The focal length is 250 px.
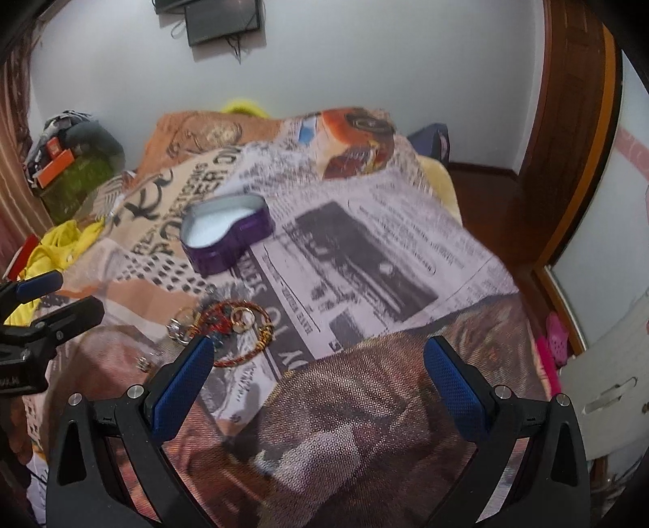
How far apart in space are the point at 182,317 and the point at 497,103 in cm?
201.9

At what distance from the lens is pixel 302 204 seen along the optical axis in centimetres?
29.3

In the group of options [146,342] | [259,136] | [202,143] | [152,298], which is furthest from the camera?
[259,136]

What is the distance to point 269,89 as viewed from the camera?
3.649 feet

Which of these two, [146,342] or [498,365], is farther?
[146,342]

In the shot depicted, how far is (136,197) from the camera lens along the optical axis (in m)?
0.313

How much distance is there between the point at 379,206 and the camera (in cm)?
27.6

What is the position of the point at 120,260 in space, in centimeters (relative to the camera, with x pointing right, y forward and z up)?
(-22.8, 22.7, 1.0)

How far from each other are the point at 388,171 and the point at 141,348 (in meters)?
0.403

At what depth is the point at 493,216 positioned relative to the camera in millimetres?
1229

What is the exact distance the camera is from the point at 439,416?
117mm

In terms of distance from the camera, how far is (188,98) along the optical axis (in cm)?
106.8

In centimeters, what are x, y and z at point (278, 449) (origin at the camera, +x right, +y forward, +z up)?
(-2.1, 11.1, -10.0)

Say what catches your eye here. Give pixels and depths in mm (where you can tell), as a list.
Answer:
- white appliance [609, 378]
- purple heart-shaped tin [225, 236]: 217 mm

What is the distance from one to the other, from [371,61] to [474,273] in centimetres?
140.0

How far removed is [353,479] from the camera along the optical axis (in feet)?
0.321

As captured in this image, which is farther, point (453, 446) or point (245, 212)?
point (245, 212)

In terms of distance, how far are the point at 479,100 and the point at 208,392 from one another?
6.290 ft
